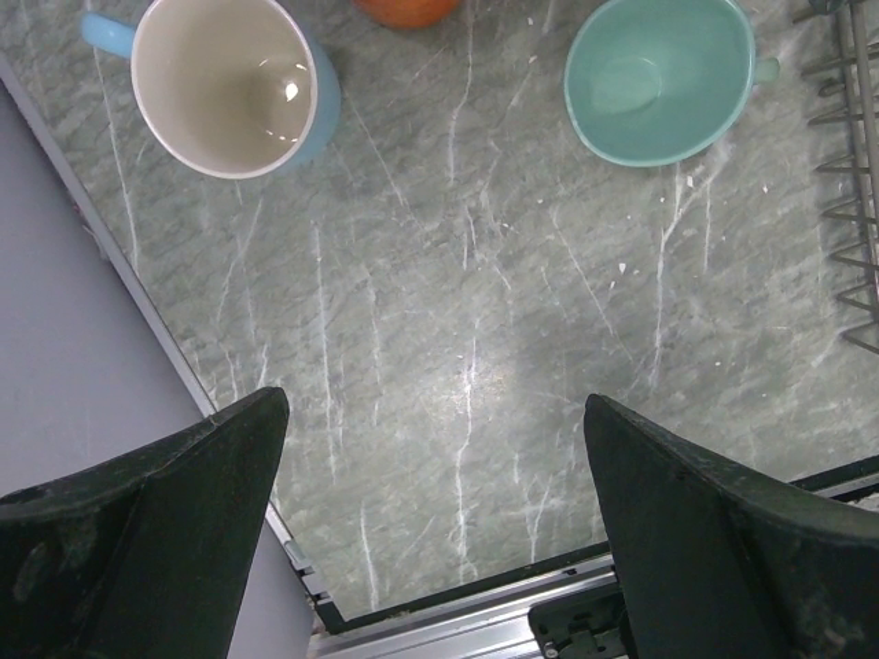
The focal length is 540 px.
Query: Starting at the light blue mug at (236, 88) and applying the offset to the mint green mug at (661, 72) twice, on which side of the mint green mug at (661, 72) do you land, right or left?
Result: right
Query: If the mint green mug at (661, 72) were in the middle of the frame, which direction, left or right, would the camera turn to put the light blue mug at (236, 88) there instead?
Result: left
